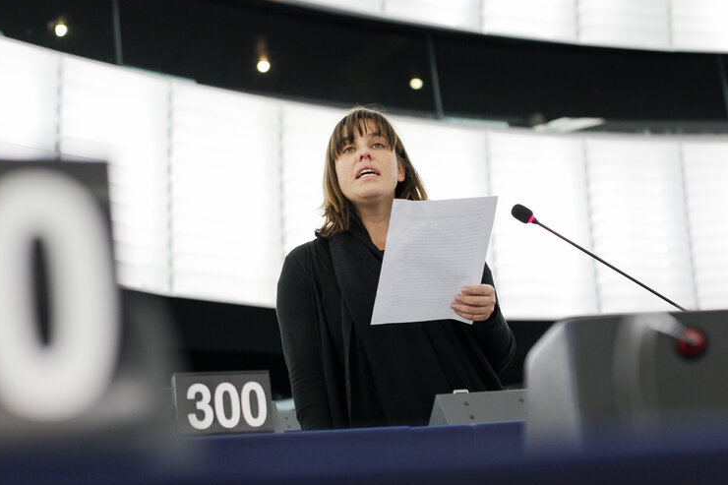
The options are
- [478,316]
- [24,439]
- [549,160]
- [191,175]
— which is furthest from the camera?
[549,160]

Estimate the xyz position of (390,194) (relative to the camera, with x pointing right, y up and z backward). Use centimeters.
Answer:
(5, 10, -372)

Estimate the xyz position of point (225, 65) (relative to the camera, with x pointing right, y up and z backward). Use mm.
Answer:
(-775, 993, -10298)

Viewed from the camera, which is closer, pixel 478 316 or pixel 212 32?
pixel 478 316

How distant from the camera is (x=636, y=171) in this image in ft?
40.6

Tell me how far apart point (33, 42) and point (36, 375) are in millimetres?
8002

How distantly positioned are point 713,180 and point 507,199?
1760 millimetres

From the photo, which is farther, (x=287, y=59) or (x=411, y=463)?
(x=287, y=59)

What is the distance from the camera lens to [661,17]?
13.3 meters

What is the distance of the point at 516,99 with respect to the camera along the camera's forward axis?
1201 centimetres

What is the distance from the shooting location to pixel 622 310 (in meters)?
11.4

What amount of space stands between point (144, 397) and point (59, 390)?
6cm

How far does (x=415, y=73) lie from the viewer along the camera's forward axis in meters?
11.7

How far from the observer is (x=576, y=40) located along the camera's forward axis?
12647 mm

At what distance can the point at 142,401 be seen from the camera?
1130 mm

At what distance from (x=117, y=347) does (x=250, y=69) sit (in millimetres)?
9269

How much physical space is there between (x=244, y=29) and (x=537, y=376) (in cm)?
911

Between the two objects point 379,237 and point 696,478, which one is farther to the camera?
point 379,237

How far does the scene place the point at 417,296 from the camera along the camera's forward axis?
304cm

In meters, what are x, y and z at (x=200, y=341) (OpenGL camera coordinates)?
(-0.81, -0.49, -9.03)

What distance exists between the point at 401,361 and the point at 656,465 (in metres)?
2.11

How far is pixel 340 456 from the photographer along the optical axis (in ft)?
3.53

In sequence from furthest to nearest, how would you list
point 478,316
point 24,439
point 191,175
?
point 191,175, point 478,316, point 24,439
